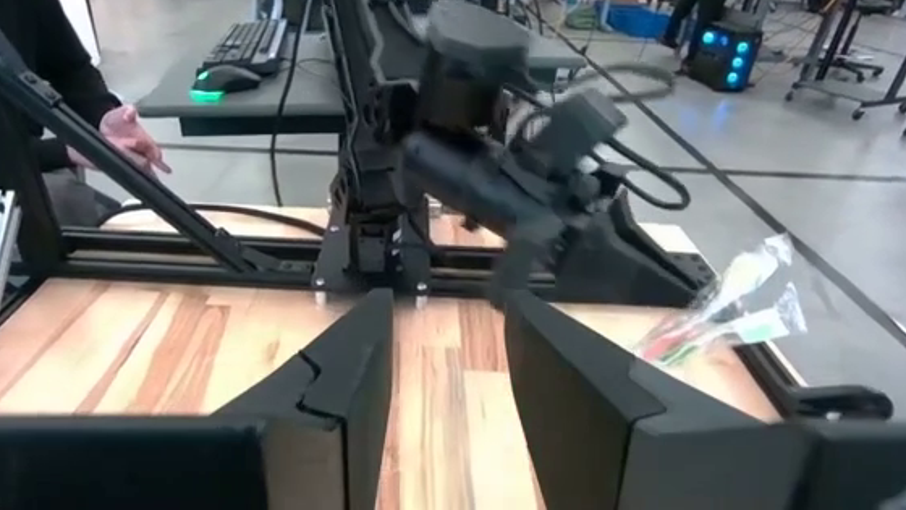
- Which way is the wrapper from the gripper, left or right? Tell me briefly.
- I'm going with right.
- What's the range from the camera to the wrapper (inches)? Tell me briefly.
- Estimated at 12.7 in.
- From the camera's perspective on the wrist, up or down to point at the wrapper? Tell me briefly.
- Head down to aim at the wrapper.
